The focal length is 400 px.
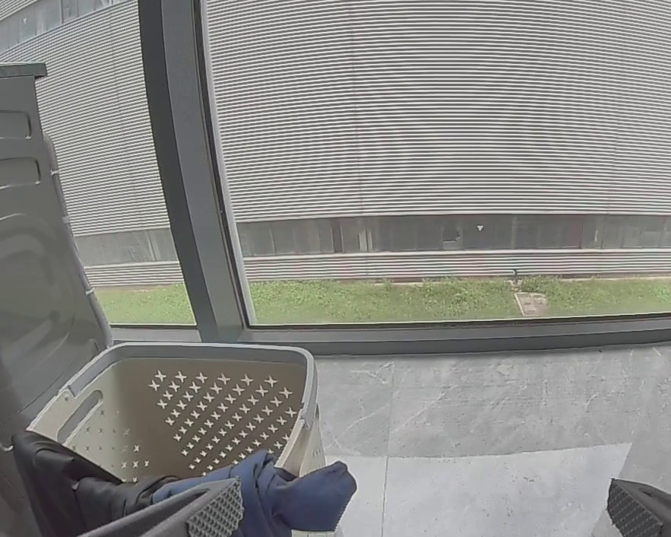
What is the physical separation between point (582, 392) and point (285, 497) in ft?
2.711

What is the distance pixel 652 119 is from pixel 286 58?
958 millimetres

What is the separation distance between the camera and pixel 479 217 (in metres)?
0.999

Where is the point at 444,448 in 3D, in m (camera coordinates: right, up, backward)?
(0.220, -0.381, -0.766)

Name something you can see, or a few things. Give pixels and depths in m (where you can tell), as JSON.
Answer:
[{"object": "black garment", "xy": [64, 485]}, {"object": "beige laundry basket", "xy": [185, 411], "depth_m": 0.655}]

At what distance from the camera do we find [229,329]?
44.73 inches

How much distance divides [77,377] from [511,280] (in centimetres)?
103.2

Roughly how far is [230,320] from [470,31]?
99.4 centimetres

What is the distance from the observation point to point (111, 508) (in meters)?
0.374

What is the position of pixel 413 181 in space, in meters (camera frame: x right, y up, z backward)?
(0.194, 0.225, -0.994)

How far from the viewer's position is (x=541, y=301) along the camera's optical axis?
1.059 meters

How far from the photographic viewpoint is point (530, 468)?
0.670 metres

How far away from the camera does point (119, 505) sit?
36.7cm

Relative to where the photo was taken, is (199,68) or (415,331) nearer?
(199,68)

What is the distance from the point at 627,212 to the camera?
90.7 centimetres

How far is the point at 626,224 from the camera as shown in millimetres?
920

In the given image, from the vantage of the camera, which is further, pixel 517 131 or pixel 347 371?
pixel 347 371

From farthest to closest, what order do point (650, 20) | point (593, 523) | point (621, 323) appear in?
1. point (621, 323)
2. point (650, 20)
3. point (593, 523)
